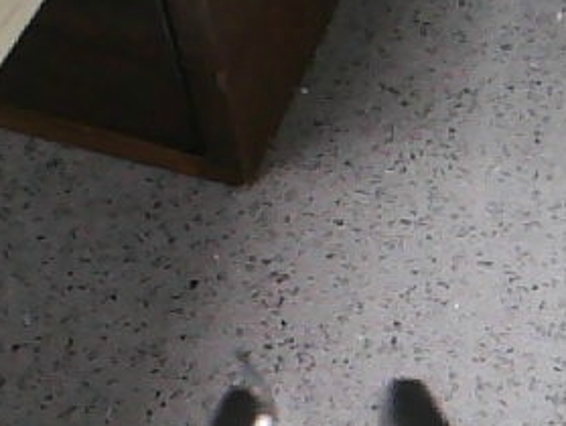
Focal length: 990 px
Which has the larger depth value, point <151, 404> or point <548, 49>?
point <548, 49>
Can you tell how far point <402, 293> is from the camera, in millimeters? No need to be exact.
291
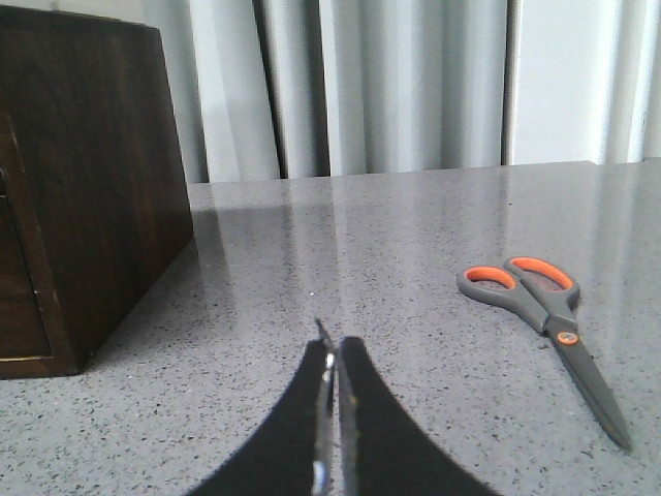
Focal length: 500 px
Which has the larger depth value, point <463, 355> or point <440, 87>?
point <440, 87>
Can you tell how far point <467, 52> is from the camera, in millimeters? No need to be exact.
707
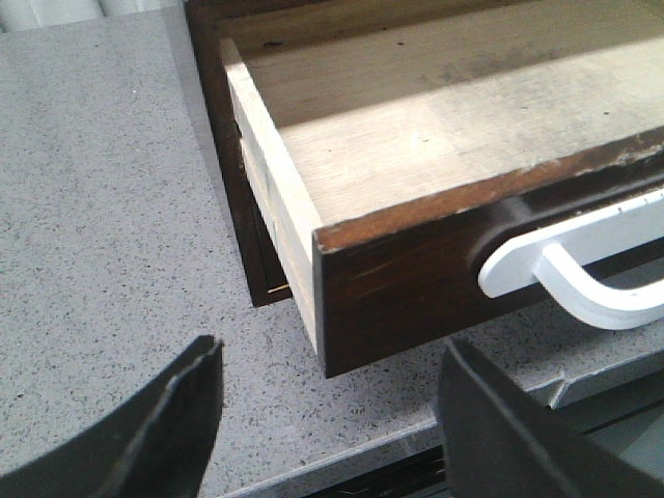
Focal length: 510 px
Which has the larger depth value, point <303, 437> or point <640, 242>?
point <303, 437>
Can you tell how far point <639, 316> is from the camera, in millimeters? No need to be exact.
159
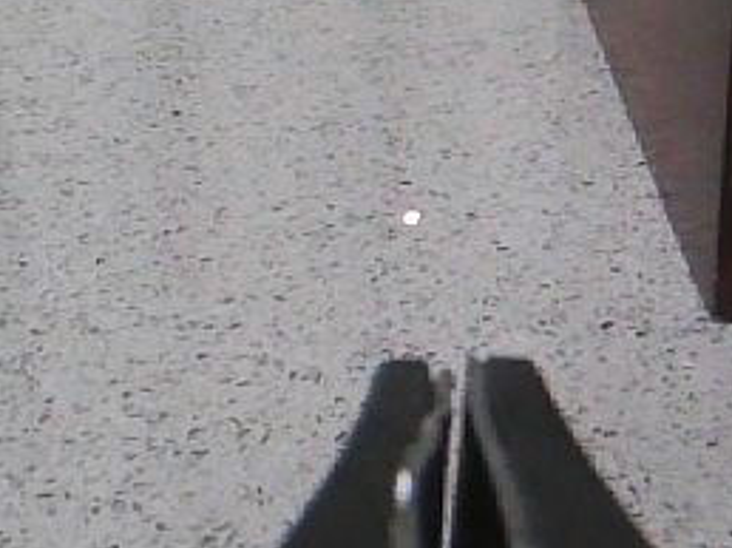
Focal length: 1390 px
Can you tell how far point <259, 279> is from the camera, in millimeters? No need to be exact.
316
